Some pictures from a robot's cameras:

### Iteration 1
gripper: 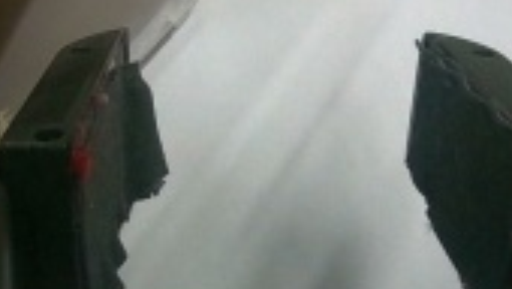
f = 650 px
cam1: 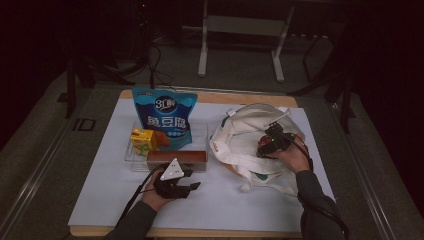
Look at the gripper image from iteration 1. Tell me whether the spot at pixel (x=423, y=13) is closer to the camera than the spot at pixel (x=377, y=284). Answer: Nope.
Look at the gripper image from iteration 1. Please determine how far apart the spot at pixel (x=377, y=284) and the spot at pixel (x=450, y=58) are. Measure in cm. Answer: 4.8

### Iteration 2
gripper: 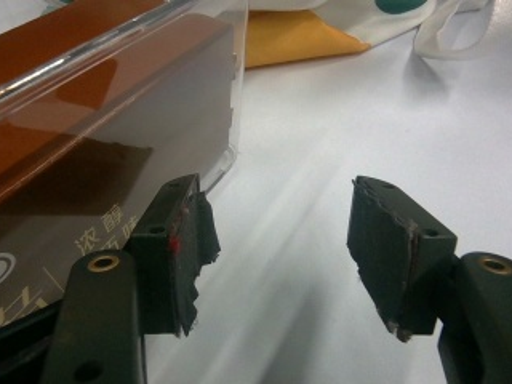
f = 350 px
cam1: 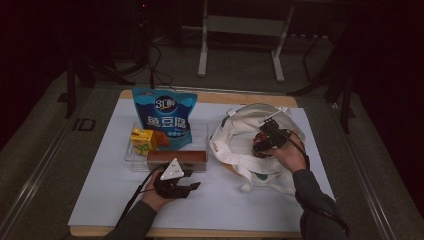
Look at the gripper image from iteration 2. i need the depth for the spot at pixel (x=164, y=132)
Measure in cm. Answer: 9.5
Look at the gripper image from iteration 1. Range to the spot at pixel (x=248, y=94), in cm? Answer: 13.9
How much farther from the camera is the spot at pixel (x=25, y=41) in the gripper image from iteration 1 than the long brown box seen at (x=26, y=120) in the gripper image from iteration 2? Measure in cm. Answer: 3.1
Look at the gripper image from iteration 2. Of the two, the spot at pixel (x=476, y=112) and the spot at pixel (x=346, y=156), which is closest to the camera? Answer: spot at pixel (x=346, y=156)
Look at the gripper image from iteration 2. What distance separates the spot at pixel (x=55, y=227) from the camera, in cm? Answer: 7.4
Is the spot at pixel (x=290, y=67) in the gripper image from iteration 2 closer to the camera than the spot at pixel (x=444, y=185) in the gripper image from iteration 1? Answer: Nope.
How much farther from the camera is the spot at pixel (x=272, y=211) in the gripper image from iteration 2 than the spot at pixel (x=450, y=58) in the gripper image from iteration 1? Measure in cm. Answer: 5.0
